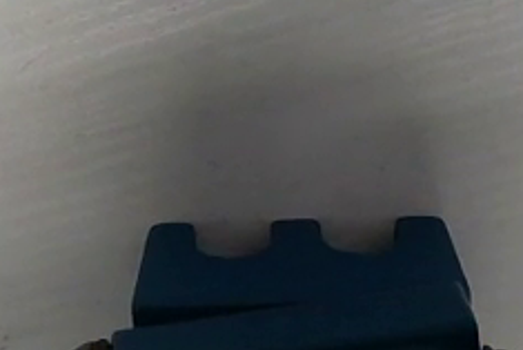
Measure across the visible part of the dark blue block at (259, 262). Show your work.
Real span ≈ 5.9 cm
Opposite edges: (138, 277), (450, 240)
Span in the image = √((450 - 138)² + (277 - 240)²) = 314 px
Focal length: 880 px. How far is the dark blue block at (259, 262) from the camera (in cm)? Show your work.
Depth = focal length × real span / span in the image = 880 × 5.9 / 314 = 16.5 cm
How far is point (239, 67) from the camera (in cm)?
15.7
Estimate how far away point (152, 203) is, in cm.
17.0
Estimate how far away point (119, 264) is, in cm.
17.7
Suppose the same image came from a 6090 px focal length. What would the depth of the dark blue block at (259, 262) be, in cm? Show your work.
Depth = focal length × real span / span in the image = 6090 × 5.9 / 314 = 114.4 cm
